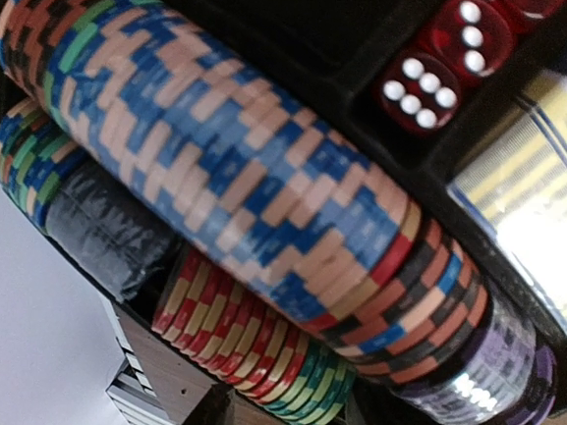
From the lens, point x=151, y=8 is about 2.2 inches away.
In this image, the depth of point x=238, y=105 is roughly 2.2 inches.
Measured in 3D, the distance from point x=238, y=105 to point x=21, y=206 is 3.1 inches.
